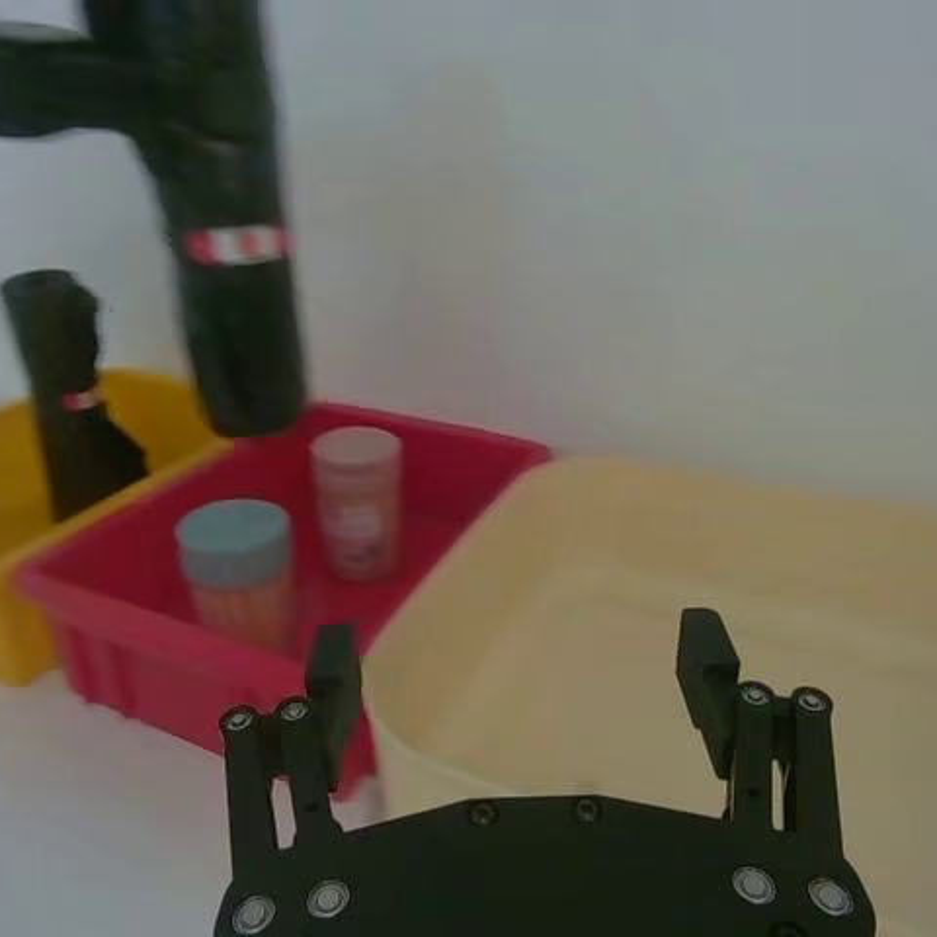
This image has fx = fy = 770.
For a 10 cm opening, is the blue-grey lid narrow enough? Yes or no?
Yes
